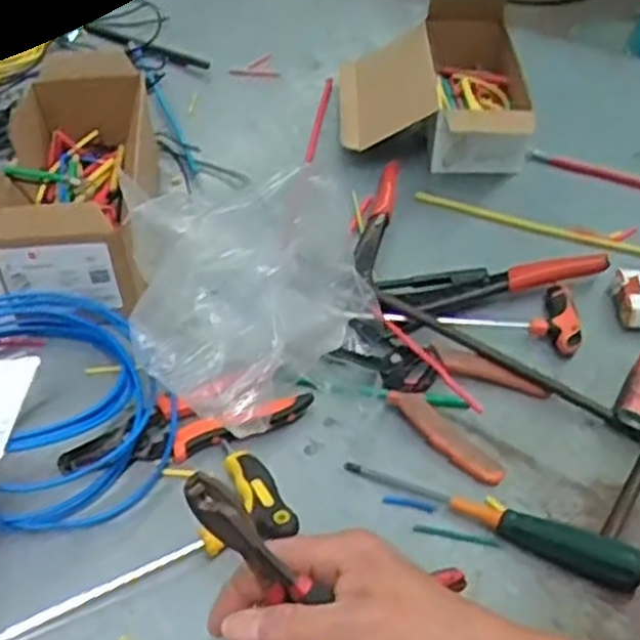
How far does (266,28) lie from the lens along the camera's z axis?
103.4cm

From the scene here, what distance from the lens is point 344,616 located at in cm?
36.0

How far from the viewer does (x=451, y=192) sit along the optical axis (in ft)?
2.563

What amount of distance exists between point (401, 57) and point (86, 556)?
0.583 metres

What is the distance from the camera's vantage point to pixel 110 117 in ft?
2.487

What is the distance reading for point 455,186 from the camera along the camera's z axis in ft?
2.554

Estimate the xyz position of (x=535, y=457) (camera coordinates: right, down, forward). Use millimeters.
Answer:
(145, 93, 554)

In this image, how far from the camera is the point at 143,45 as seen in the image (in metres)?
0.929

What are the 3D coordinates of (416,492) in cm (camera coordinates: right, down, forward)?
(6.2, 11.1, 52.6)

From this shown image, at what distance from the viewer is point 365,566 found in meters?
0.386

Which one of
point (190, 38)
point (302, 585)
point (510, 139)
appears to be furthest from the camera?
point (190, 38)

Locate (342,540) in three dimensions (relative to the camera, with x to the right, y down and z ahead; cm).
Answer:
(1.1, 10.9, 40.3)

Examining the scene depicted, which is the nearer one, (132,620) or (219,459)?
(132,620)

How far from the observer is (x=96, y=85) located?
0.743 m

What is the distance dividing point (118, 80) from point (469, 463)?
0.464 meters

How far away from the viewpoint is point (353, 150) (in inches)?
30.64

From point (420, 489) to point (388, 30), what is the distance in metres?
0.719

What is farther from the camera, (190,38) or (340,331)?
(190,38)

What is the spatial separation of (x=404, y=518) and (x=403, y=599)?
0.481 ft

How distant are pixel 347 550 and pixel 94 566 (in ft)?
0.578

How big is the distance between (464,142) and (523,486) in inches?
13.95

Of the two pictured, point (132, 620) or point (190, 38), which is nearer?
point (132, 620)

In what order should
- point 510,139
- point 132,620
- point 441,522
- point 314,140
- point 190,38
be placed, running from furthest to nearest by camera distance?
point 190,38 > point 314,140 > point 510,139 > point 441,522 > point 132,620
